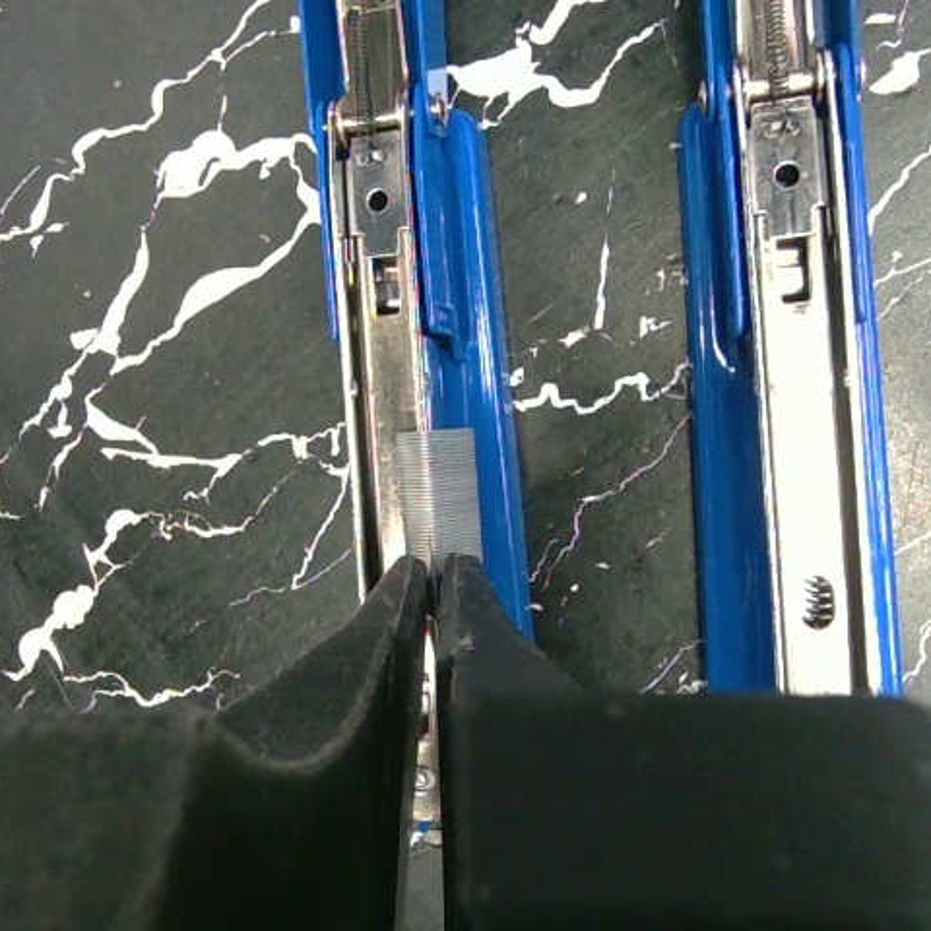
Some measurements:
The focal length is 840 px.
### Which is nearer the fingertip pads, the blue stapler near 458,291 or the staples near 435,495?
The staples

